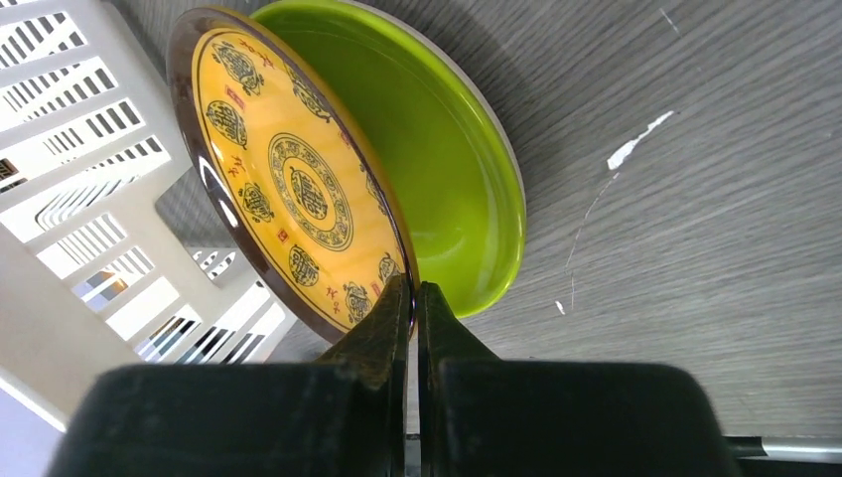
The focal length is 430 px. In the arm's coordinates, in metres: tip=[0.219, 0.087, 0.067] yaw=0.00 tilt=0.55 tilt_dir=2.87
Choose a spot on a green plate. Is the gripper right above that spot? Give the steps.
Green plate: at (468, 180)
Where the gripper would land: (466, 223)
Offset right in the picture ≈ -0.002 m
Offset up in the picture ≈ 0.020 m
Picture right, in the arm's axes = (cos(yaw), sin(yaw)) = (cos(0.00), sin(0.00)) = (1.000, 0.000)
Picture up, in the arm's axes = (-sin(yaw), cos(yaw)) = (0.000, 1.000)
Move = offset right × picture right + offset up × picture up = -0.002 × (1.000, 0.000) + 0.020 × (0.000, 1.000) = (-0.002, 0.020) m
Target = tip + move = (0.219, 0.087) + (-0.002, 0.020) = (0.217, 0.107) m
Distance to move = √((-0.002)² + 0.020²) = 0.02010 m
Lined up (within 0.02 m)? 0.02010 ≥ 0.02, so no
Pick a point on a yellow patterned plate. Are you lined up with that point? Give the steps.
Yellow patterned plate: at (298, 198)
Where the gripper would land: (466, 223)
Offset right in the picture ≈ -0.078 m
Offset up in the picture ≈ -0.007 m (as if seen from straight overhead; perspective puts the point's pixel above the landing spot)
Picture right, in the arm's axes = (cos(yaw), sin(yaw)) = (cos(0.00), sin(0.00)) = (1.000, 0.000)
Picture up, in the arm's axes = (-sin(yaw), cos(yaw)) = (0.000, 1.000)
Move = offset right × picture right + offset up × picture up = -0.078 × (1.000, 0.000) + (-0.007) × (0.000, 1.000) = (-0.078, -0.007) m
Target = tip + move = (0.219, 0.087) + (-0.078, -0.007) = (0.141, 0.080) m
Distance to move = √((-0.078)² + (-0.007)²) = 0.078 m
Lined up (within 0.02 m)? 0.078 ≥ 0.02, so no
